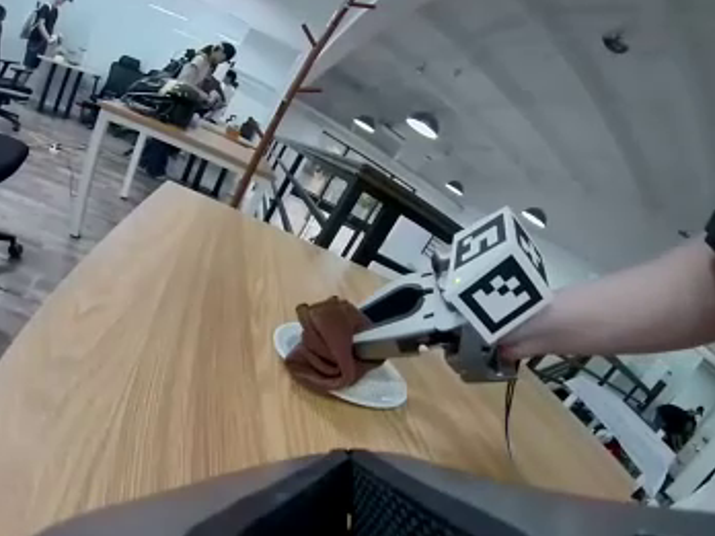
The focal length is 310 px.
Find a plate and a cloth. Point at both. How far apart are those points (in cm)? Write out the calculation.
Plate: pixel (387, 387), depth ≈ 36.7 cm
Cloth: pixel (323, 343), depth ≈ 27.6 cm
Offset in the image plane ≈ 9.9 cm
Depth offset = 36.7 - 27.6 = 9.1 cm
Straight-line distance = √(offset in the image plane² + depth offset²) = √(9.9² + 9.1²) = 13.4 cm
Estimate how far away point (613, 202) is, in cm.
421.8
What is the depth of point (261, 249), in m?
0.58
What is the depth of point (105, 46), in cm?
338.2
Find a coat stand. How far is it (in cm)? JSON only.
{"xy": [317, 48], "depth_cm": 94.5}
